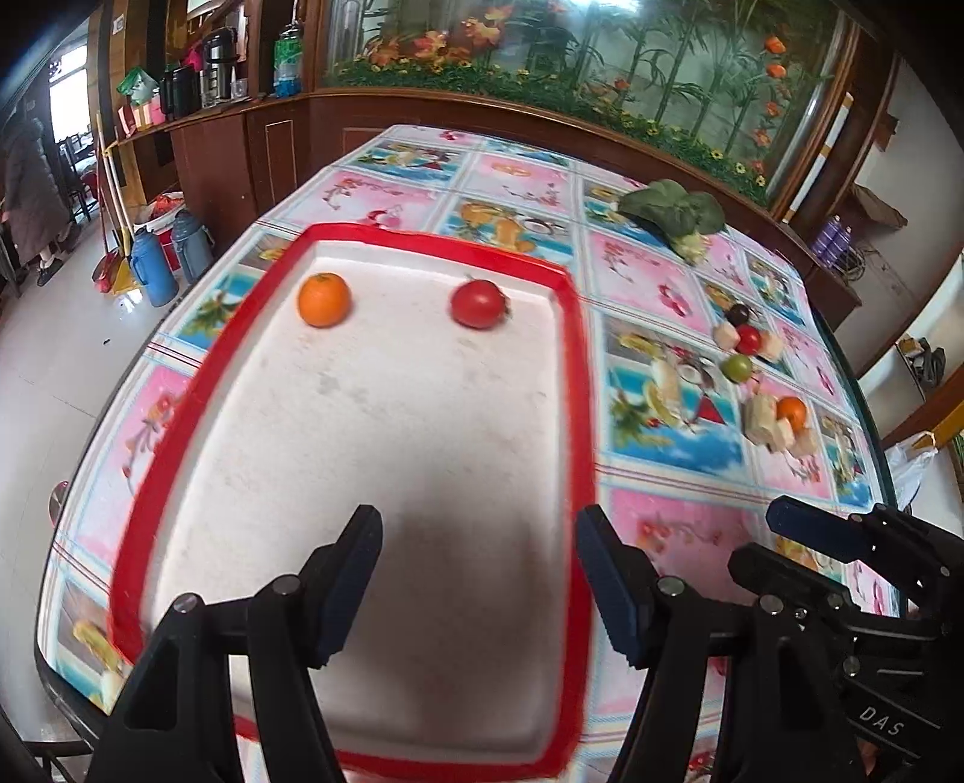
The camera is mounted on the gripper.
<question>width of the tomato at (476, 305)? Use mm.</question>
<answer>36</answer>
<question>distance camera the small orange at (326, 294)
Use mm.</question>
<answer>198</answer>
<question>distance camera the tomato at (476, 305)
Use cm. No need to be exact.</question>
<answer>22</answer>
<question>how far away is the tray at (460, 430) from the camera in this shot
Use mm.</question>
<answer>193</answer>
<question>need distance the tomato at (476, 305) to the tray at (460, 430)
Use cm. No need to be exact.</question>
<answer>8</answer>
